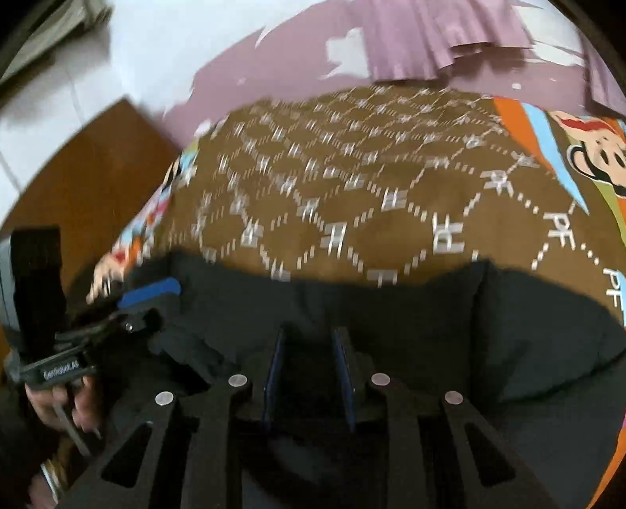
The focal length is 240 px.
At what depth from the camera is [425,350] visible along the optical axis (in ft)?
0.366

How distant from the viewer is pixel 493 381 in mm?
84

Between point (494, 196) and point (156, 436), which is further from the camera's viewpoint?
point (494, 196)

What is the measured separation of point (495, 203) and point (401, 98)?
1.399ft

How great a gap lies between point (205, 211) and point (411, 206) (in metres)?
0.322

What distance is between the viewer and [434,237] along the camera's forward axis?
0.579 feet

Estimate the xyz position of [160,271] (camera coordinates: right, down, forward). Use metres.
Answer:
(-0.169, 0.017, 0.230)

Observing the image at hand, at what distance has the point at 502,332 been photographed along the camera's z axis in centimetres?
9.4

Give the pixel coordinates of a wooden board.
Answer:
(86, 175)

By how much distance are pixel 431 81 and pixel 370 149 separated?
0.375m

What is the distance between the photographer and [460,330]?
114mm

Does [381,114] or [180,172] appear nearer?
[381,114]

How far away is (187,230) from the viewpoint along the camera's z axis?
12.87 inches

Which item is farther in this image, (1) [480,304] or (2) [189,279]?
(2) [189,279]

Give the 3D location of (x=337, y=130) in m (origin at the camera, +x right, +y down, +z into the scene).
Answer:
(0.051, -0.257, 0.454)

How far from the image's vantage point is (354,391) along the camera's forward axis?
0.230ft

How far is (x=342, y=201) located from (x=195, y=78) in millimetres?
884

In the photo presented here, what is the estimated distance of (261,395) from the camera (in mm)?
69
